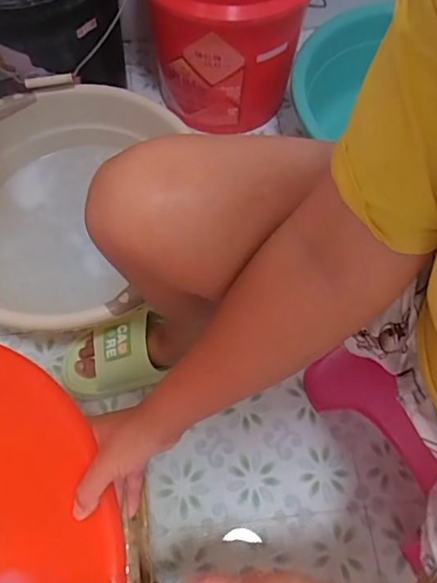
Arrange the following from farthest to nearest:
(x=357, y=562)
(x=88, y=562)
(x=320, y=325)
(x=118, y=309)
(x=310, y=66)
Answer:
(x=310, y=66) > (x=357, y=562) > (x=118, y=309) > (x=88, y=562) > (x=320, y=325)

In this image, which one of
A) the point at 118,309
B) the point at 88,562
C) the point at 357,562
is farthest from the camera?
the point at 357,562

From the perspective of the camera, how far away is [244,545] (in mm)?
721

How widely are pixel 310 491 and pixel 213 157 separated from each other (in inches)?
22.00

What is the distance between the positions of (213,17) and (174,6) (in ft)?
0.253

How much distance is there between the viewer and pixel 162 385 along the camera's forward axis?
44.1 cm

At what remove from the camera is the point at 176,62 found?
84.8cm

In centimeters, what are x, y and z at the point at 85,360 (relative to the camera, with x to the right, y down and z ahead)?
(-20.3, 10.3, 77.6)

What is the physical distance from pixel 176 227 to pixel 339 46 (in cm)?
73.6

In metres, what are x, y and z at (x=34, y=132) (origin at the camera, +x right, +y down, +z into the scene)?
(-0.322, -0.277, 0.842)

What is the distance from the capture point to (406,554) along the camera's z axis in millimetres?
723

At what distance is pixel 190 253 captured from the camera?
1.227 ft

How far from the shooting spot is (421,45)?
232mm

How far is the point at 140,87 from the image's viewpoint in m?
1.068

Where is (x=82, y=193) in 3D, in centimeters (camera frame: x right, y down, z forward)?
(-24.3, -17.5, 87.3)

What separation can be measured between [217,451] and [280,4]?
67.6 cm

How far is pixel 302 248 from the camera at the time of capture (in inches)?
13.28

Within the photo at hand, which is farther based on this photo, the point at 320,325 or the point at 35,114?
the point at 35,114

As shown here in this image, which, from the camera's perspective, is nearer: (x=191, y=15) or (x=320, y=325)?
(x=320, y=325)

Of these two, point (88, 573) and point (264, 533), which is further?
point (264, 533)

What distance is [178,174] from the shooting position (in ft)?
1.169

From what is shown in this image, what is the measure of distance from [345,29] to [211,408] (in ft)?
2.594

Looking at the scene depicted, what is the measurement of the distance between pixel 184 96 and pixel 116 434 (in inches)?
27.08
